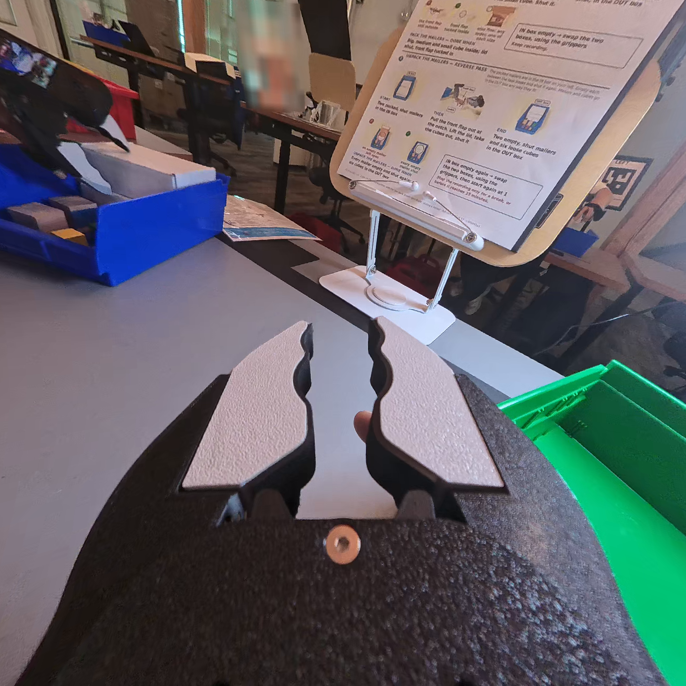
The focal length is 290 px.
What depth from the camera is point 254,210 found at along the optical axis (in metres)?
0.72

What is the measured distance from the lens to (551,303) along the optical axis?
5.630 ft

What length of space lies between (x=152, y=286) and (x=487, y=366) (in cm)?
49.0

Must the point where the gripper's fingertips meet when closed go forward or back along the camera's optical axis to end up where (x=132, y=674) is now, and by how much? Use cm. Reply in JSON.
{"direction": "back", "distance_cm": 10.7}

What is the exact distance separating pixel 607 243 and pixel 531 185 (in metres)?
2.26

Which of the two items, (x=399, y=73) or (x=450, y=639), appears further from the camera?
(x=399, y=73)

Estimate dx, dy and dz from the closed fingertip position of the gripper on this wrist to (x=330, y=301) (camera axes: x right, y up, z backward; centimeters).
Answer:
(-2.0, 6.0, -32.5)

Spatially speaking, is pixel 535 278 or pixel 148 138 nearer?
pixel 148 138

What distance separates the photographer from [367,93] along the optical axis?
1.387 ft

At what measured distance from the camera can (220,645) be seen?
39 millimetres

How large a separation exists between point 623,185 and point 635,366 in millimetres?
1335

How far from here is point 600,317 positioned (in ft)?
5.11

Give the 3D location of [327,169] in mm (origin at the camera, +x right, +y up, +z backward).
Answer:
(-133, 1478, -2457)

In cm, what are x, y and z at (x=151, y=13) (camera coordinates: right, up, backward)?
(-284.4, 489.6, -427.1)

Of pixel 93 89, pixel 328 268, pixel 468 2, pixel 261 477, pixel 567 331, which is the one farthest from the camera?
pixel 567 331

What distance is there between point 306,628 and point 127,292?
0.43 meters

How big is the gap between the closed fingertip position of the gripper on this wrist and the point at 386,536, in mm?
103

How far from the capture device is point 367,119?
42.1 centimetres

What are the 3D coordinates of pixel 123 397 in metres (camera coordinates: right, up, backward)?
(-0.193, -0.048, -0.254)

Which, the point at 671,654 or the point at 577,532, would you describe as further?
the point at 671,654

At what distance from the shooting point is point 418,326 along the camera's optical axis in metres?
0.47

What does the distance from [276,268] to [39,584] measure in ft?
1.46

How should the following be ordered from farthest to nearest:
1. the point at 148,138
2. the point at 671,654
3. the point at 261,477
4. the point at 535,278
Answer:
the point at 535,278 > the point at 148,138 > the point at 671,654 > the point at 261,477

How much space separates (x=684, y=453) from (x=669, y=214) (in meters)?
2.34

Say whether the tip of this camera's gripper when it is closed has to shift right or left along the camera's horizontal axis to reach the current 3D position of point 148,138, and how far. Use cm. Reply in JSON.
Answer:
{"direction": "left", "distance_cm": 54.6}

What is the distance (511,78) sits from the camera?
336mm

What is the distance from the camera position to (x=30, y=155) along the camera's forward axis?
0.36m
